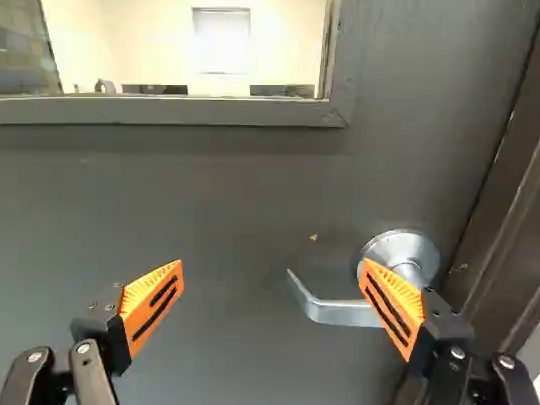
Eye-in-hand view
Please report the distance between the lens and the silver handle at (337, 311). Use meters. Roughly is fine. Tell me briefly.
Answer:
Estimated at 0.21 metres.
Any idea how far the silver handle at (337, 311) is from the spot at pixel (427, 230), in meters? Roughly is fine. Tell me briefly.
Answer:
About 0.13 metres apart.
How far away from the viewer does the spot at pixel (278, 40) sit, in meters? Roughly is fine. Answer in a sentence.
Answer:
It's 0.20 metres away.
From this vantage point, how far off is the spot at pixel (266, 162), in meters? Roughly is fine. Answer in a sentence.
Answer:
I'd say 0.22 metres.
